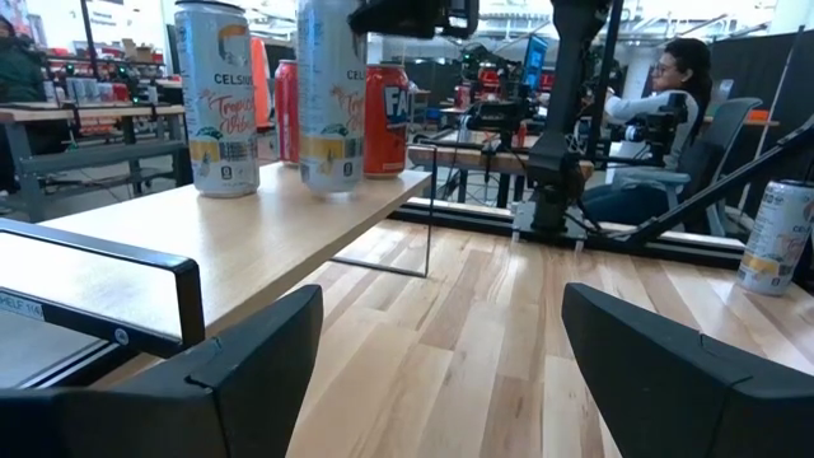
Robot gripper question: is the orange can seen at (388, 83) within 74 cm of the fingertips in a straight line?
Yes
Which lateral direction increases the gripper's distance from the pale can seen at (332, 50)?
Right
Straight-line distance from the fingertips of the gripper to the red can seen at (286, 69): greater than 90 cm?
No
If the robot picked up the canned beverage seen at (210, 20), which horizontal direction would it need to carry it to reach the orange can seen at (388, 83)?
Right
